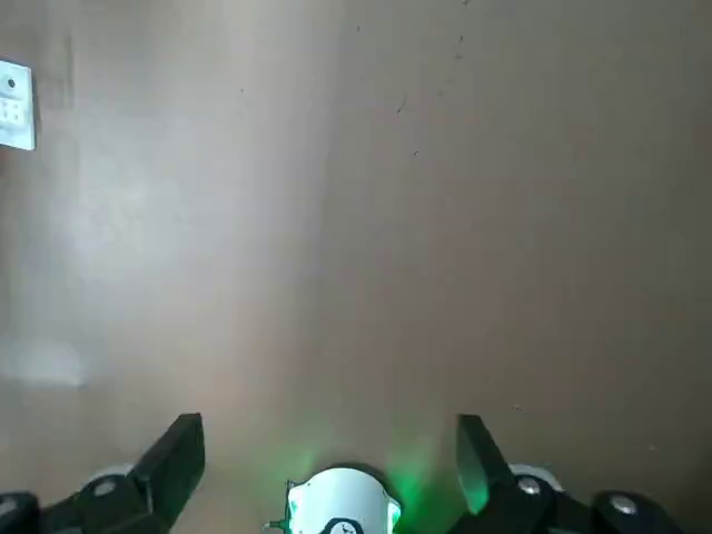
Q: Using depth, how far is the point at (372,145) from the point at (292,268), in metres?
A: 0.196 metres
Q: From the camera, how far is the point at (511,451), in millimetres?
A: 677 millimetres
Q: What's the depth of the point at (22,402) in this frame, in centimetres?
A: 69.1 centimetres
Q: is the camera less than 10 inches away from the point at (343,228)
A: no
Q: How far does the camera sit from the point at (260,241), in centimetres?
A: 58.2 centimetres
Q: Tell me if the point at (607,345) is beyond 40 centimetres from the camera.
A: yes
